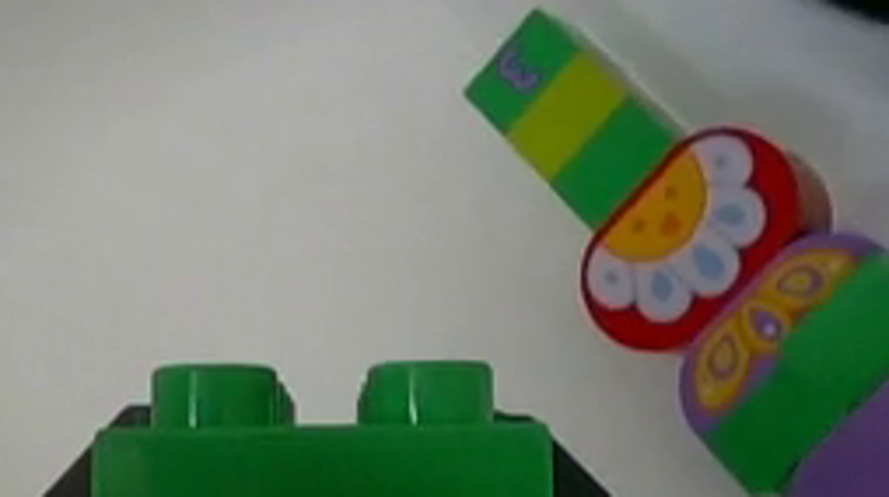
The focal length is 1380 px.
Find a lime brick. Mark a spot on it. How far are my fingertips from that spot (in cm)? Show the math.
Where the fingertips would meet: at (328, 438), depth ≈ 14.9 cm
Lime brick: at (533, 54), depth ≈ 37.3 cm
Forward = object depth − fingertip depth = 37.3 − 14.9 = 22.4 cm
Right of the fingertips ≈ 5.1 cm
Down from the fingertips ≈ -7.1 cm
Straight-line distance = √(forward² + right² + down²) = √(22.4² + 5.1² + (-7.1)²) = 24.0 cm
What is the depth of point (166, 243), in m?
0.48
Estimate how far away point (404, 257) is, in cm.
42.4
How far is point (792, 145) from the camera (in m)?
0.36
